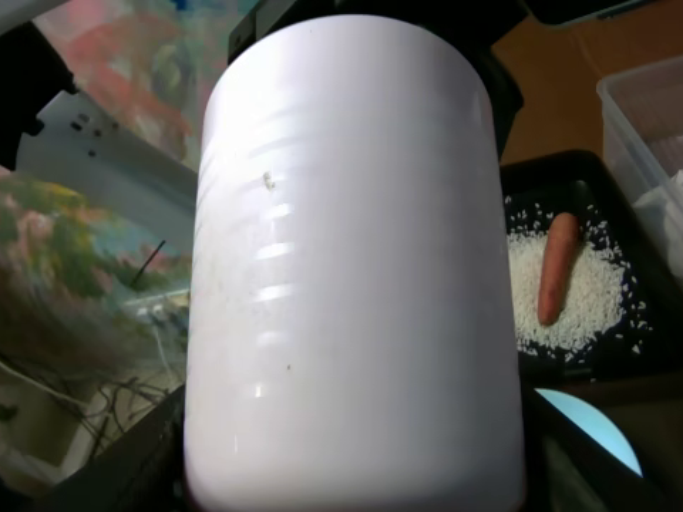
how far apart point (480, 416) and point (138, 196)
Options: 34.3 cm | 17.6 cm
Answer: 34.3 cm
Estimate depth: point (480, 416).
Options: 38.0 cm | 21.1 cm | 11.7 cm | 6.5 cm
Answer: 6.5 cm
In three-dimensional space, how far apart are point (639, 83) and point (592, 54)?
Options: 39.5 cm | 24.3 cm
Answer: 24.3 cm
